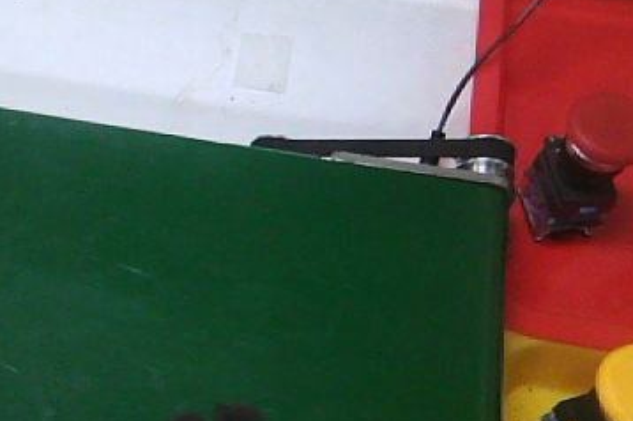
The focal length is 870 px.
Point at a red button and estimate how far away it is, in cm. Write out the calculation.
Location: (610, 133)
Edges: (593, 95), (624, 164)
Size in the image = sqrt((624 - 593)^2 + (164 - 95)^2) = 76 px
Real size: about 3.5 cm
Distance = focal length * real size / size in the image = 870 * 3.5 / 76 = 40.1 cm
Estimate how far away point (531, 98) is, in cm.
48.2
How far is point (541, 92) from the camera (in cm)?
48.4
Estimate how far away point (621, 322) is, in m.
0.418
